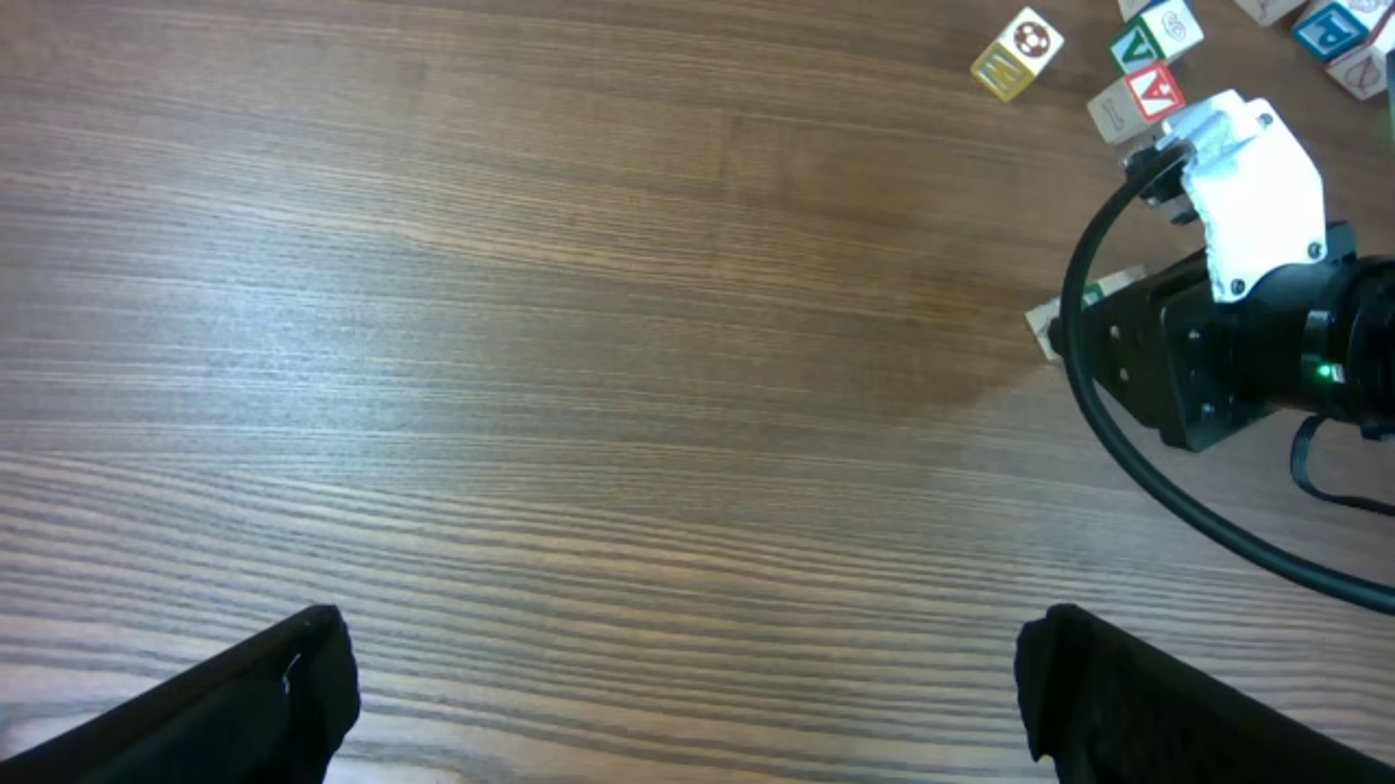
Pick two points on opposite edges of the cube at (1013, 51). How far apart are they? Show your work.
Actual span ≈ 3.0 cm
Edge pixels: (999, 38), (1039, 75)
Span in the image = sqrt((1039 - 999)^2 + (75 - 38)^2) = 54 px
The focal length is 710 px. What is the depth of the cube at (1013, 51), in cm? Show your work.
Depth = focal length * actual span / span in the image = 710 * 3.0 / 54 = 39.4 cm
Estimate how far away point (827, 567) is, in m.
0.365
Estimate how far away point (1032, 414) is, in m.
0.391
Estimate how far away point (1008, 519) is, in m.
0.382
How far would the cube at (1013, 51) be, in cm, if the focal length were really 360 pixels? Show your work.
Depth = focal length * actual span / span in the image = 360 * 3.0 / 54 = 20.0 cm
